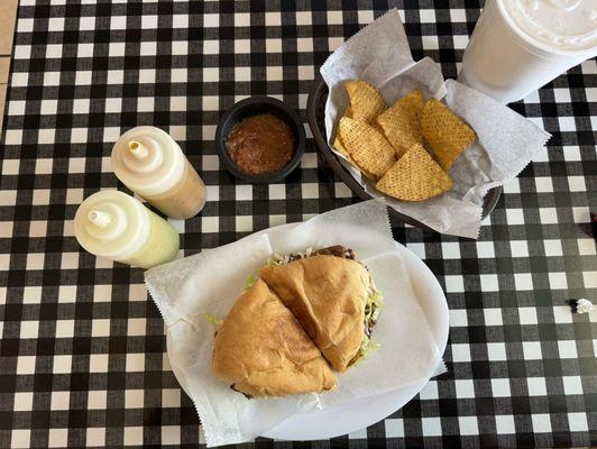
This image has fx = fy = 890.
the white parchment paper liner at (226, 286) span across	242 mm
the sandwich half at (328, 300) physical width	77 mm
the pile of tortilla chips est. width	114 mm
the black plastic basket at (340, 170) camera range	855 mm
